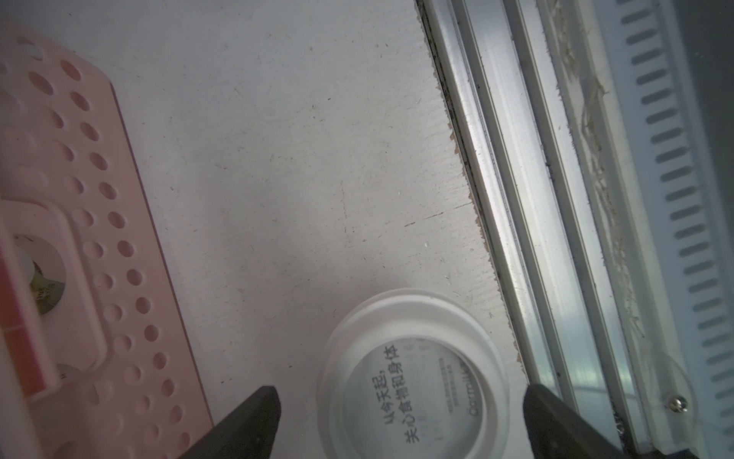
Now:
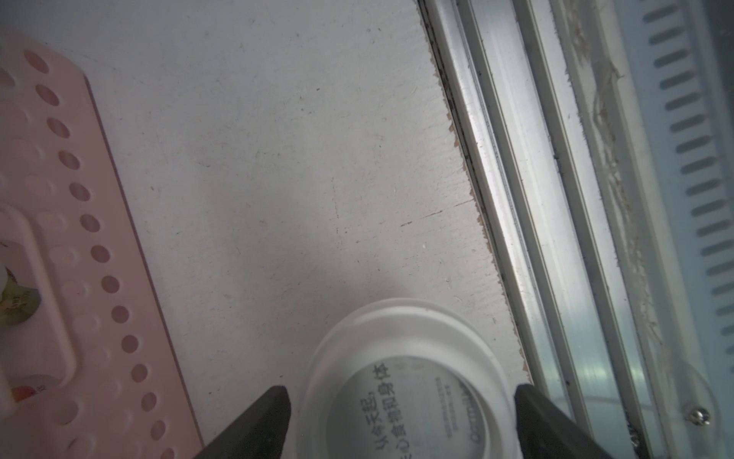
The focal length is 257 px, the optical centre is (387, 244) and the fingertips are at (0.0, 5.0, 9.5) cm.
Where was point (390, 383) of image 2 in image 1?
[398, 362]
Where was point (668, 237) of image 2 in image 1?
[649, 239]
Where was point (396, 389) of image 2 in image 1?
[404, 368]
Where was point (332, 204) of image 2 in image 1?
[341, 205]
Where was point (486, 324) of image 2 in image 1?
[483, 318]
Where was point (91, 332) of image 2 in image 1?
[118, 321]
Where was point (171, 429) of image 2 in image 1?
[186, 414]
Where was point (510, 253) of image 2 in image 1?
[505, 252]
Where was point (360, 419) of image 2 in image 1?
[372, 395]
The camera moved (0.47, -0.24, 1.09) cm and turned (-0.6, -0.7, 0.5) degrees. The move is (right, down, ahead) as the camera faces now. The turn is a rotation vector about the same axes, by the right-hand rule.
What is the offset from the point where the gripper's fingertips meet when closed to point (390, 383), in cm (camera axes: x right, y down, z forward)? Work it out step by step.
Match in image 1: (398, 362)
Lens distortion: small
With the camera's turn undone = (398, 362) rotated by (0.6, 0.7, -0.5) degrees = (402, 359)
Disparity in y = 359 − 383 = -24 px
Pixels from centre = 359 − 244 = 115 px
Depth = (focal length × move down − pixels from centre × move ahead) ÷ disparity = (257 × (-0.24) − 115 × 1.09) ÷ (-24) = (-61.68 − 125.35) ÷ (-24) = -187.03 ÷ (-24) = 7.8 cm
Right of the camera ≈ 0.0 cm
Down from the camera ≈ 3.9 cm
Offset = (right, down, depth) − fingertips = (0.0, 3.9, 7.8) − (0.0, 5.0, 9.5) = (0.0, -1.1, -1.7) cm
Would the fingertips close on that exact spot? maybe
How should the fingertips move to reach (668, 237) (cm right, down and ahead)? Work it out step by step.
Match in image 1: (649, 239)
Lens distortion: small
With the camera's turn undone = (649, 239) rotated by (0.6, 0.7, -0.5) degrees = (656, 234)
Disparity in x = 656 − 668 = -12 px
Pixels from centre = 656 − 387 = 269 px
Depth = (focal length × move right − pixels from centre × move ahead) ÷ disparity = (257 × 0.47 − 269 × 1.09) ÷ (-12) = (120.79 − 293.21) ÷ (-12) = -172.42 ÷ (-12) = 14.4 cm
Right of the camera = (x − centre x) × depth ÷ focal length = (668 − 387) × 14.4 ÷ 257 = 15.7 cm
Down from the camera = (y − centre y) × depth ÷ focal length = (237 − 244) × 14.4 ÷ 257 = -0.4 cm
Offset = (right, down, depth) − fingertips = (15.7, -0.4, 14.4) − (0.0, 5.0, 9.5) = (15.7, -5.4, 4.9) cm
Would the fingertips close on that exact spot? no
